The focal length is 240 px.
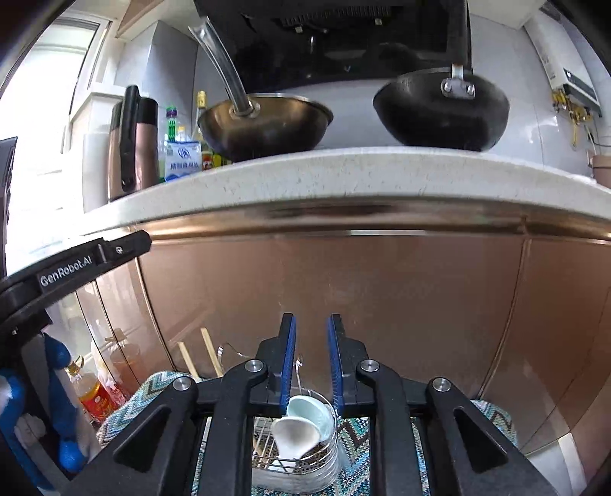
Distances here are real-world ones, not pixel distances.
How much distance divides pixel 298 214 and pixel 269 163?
61 millimetres

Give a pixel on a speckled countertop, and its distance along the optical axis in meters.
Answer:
(343,175), 0.211 meters

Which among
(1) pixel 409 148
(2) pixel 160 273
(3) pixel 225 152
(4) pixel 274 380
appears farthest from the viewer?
(3) pixel 225 152

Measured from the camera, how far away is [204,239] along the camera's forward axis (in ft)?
0.912

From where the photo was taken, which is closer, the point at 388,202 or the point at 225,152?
the point at 388,202

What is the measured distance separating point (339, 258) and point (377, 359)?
0.466 ft

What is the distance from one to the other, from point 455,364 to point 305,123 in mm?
509

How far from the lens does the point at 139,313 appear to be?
373 millimetres

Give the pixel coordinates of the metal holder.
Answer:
(332,450)

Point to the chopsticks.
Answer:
(212, 356)

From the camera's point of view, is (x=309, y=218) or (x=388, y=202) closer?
(x=388, y=202)

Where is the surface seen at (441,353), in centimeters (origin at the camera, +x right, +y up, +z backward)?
(16.7, -12.0, -25.0)

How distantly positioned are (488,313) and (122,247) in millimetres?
363

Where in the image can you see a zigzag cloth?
(122, 412)

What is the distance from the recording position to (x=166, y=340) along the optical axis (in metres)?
0.372

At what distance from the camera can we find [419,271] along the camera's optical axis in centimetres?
22.8

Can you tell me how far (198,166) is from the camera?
0.563 metres

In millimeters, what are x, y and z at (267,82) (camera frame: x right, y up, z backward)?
(-156, 637, -661)

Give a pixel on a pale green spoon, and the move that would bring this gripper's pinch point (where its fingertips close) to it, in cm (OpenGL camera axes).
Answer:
(312,415), offset (0.0, -8.9, -3.1)

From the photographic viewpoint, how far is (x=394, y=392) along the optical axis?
6.2cm

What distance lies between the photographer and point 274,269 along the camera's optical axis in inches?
10.48

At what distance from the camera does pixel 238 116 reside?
37.2 centimetres

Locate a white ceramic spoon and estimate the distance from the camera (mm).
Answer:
(295, 434), 139 mm
